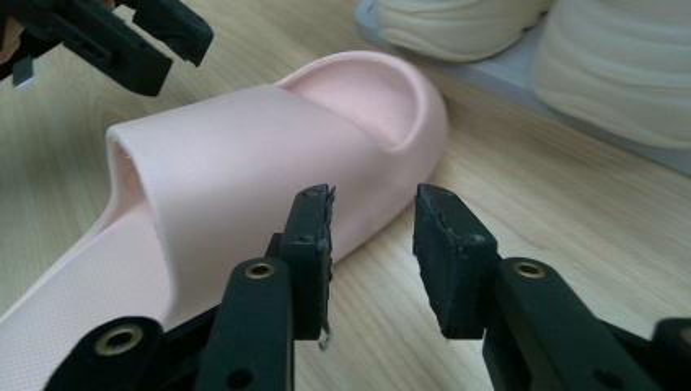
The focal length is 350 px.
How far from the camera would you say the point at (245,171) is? approx. 12.6 cm
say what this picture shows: A robot gripper's open black jaws are in front of a light pink slide sandal on a wood-look surface, with cream ridged objects behind.
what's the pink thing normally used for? It's worn on the foot as slip-on footwear.
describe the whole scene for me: A pale pink slide sandal lies on a light wood-grain surface, seen from a gripper camera with two black jaws open in front of it. Another black gripper-like part reaches in at the top left. At the top right, two cream, ridged, rounded objects sit on a pale grey-blue base.
